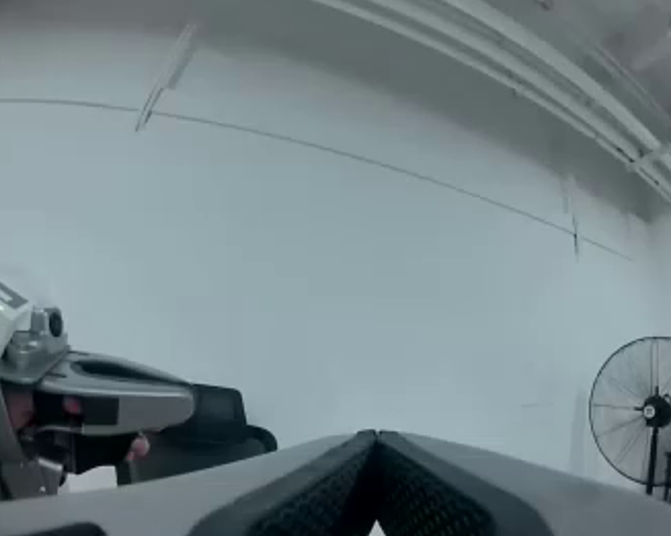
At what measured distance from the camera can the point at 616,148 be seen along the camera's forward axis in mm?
1527

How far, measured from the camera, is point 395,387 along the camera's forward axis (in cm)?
119.4

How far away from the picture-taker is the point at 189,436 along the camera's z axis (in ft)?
2.548

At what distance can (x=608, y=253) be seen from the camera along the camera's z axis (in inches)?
68.66

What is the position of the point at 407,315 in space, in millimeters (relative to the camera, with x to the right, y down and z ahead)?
(304, 201, 1281)

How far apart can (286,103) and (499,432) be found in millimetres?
1890

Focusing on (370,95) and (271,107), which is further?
(370,95)

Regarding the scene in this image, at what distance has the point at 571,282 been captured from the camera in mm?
1573

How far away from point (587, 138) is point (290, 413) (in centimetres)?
300.4

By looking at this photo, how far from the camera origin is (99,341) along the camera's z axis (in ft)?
3.301

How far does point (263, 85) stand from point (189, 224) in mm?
787

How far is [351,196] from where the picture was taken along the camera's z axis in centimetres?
136.4

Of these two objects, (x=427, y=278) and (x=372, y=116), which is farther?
(x=372, y=116)

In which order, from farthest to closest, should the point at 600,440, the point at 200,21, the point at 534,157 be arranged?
1. the point at 534,157
2. the point at 200,21
3. the point at 600,440

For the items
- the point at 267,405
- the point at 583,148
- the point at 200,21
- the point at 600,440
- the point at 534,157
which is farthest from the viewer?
the point at 583,148

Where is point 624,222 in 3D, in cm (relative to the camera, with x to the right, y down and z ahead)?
(236.2, -41.6, 190.8)

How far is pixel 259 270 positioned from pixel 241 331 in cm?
24.4

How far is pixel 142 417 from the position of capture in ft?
0.552

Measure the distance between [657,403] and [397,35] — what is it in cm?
260.4

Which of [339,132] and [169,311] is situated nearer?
[169,311]

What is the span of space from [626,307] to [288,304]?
7.738 ft

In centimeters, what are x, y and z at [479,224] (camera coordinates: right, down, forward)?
(74.1, -23.3, 149.5)

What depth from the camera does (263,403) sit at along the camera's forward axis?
42.49 inches
